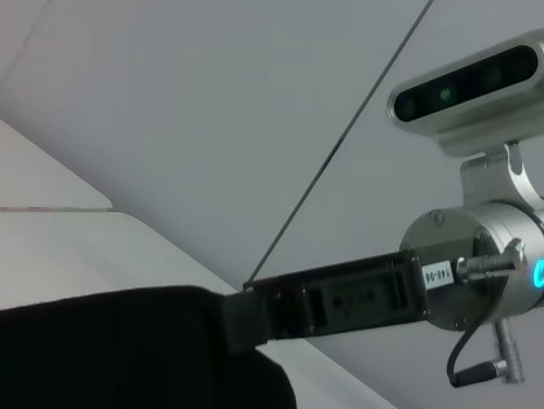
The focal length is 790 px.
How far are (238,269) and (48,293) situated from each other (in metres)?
0.345

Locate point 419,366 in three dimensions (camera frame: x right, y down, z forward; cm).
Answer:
(15.8, 17.4, 85.2)

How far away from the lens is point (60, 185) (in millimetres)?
833

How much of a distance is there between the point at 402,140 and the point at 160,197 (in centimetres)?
28.5

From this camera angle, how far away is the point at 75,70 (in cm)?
93.5

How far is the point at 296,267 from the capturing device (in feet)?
2.878

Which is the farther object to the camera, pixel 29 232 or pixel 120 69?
pixel 120 69

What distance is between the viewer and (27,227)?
2.194ft

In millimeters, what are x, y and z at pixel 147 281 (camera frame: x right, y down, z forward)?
(-114, 71, 722)

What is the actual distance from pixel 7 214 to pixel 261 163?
30.9 centimetres

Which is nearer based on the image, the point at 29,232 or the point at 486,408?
the point at 29,232

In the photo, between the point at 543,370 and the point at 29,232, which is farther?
the point at 543,370

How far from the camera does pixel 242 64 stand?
887mm

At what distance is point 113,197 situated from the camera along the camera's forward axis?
927 millimetres

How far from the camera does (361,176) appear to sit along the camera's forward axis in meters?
0.860

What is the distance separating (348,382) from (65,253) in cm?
32.2

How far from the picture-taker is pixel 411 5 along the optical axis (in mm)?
841

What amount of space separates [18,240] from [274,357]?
25.9cm

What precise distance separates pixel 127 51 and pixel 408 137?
34.2cm

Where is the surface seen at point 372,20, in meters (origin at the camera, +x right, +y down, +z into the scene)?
(0.108, -0.199, 0.850)

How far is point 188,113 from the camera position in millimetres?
904
